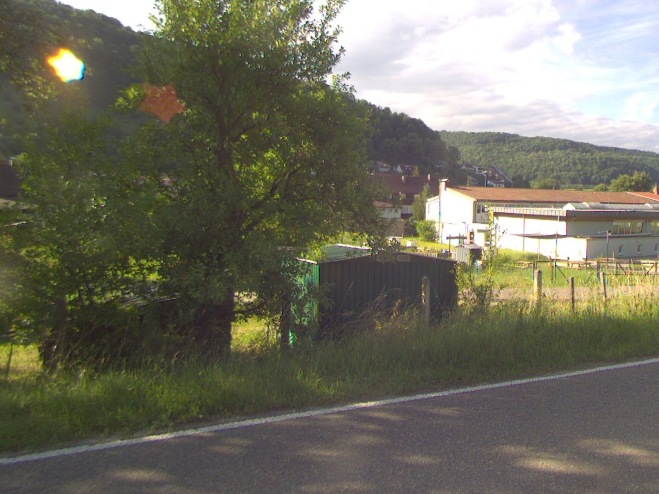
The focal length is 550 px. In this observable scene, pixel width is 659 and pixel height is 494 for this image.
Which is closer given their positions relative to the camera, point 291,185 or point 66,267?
point 66,267

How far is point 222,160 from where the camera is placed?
22.0ft

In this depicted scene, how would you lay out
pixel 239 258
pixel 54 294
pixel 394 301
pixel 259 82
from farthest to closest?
pixel 394 301, pixel 54 294, pixel 259 82, pixel 239 258

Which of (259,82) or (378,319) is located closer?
(259,82)

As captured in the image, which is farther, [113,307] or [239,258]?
[113,307]

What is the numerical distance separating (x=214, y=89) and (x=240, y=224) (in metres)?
1.64

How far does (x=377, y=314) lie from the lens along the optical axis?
7.24 metres

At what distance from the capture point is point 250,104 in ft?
21.8

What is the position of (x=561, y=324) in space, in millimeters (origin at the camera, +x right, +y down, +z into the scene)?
(2831, 922, 6460)

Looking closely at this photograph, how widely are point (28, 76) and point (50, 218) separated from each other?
3.98 meters

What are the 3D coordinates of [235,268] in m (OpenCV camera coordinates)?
(-0.95, 0.21, 5.96)

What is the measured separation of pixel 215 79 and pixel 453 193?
235 ft

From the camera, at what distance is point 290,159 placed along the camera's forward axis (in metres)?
7.59

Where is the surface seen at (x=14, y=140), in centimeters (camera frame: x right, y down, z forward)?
(-321, -107, 627)

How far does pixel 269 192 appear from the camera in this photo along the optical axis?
800 cm

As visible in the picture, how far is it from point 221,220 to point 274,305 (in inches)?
63.3

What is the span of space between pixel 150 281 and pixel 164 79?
2.13 meters

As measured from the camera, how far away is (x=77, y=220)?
5.86m

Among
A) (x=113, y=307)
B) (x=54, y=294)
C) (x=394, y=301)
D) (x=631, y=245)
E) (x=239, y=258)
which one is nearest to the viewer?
(x=239, y=258)

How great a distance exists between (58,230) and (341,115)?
11.5 ft

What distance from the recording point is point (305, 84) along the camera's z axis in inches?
236

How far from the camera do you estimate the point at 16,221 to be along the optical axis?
645 cm

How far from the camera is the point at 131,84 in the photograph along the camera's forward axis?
6.80 meters
